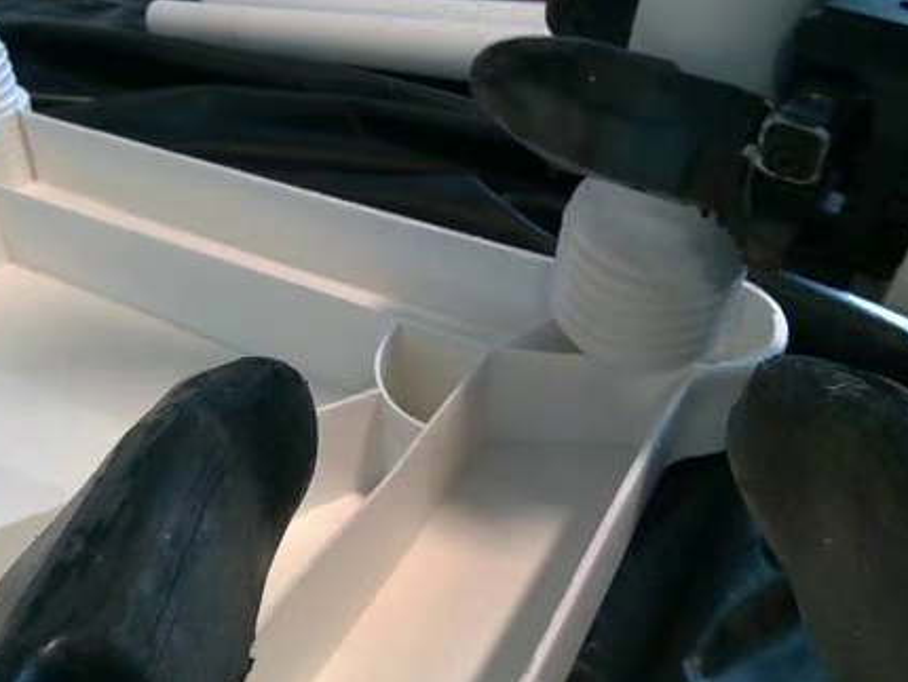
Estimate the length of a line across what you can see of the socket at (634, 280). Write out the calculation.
True size ≈ 4.2 cm
Endpoints: (556, 258), (724, 306)
Size in pixels = √((724 - 556)² + (306 - 258)²) = 175 px
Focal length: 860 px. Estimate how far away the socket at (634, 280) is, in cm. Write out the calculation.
Distance from the camera = focal length · true size / size in pixels = 860 · 4.2 / 175 = 20.6 cm
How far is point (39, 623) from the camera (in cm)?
5.7
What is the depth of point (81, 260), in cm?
29.4
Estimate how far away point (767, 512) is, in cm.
9.4
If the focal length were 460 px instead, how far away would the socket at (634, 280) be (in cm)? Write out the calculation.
Distance from the camera = focal length · true size / size in pixels = 460 · 4.2 / 175 = 11.0 cm
